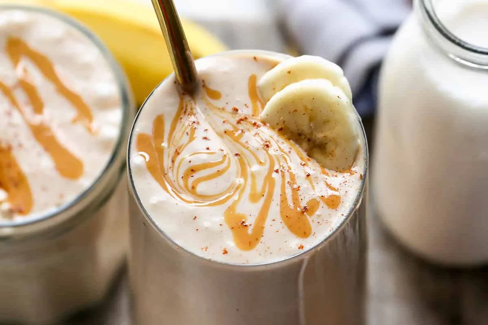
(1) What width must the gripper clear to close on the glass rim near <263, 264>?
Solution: About 7.7 cm across.
